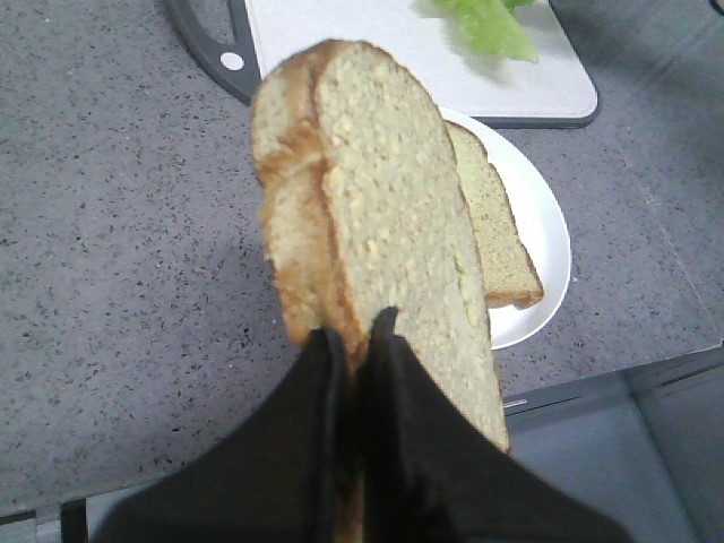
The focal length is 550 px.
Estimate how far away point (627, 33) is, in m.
0.577
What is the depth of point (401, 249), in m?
0.137
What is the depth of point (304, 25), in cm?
42.1
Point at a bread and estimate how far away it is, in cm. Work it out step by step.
Location: (514, 283)
Endpoints: (480, 141), (517, 306)
Size in pixels = √((517 − 480)² + (306 − 141)²) = 169 px
Real size ≈ 11.3 cm
Distance from the camera = focal length × real size ÷ size in pixels = 550 × 11.3 ÷ 169 = 36.8 cm
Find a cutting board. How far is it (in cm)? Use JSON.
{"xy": [501, 91], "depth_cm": 45.9}
